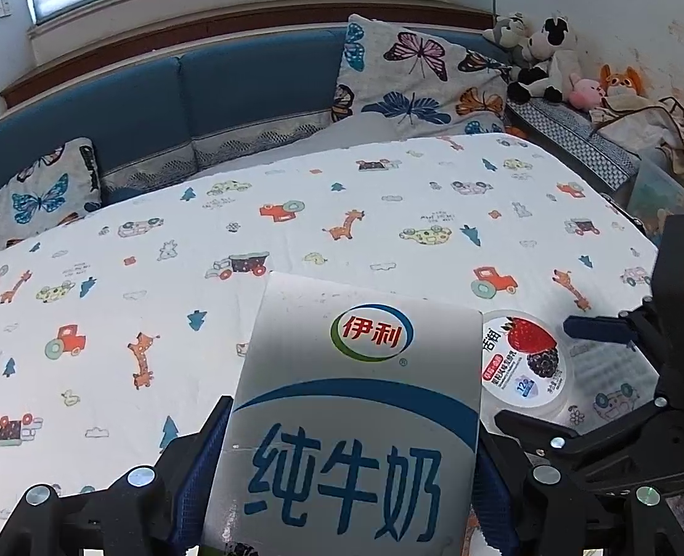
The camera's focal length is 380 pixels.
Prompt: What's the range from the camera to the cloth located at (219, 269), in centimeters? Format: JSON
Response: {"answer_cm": 31.9}

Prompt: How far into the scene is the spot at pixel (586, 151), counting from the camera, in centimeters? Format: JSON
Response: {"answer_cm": 94.9}

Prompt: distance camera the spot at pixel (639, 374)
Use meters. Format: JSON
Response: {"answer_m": 0.238}

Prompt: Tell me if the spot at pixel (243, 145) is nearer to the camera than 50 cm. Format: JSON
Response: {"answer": false}

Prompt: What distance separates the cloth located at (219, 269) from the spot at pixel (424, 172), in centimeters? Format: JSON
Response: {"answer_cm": 26.4}

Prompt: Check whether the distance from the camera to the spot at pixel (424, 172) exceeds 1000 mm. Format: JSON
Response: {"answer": false}

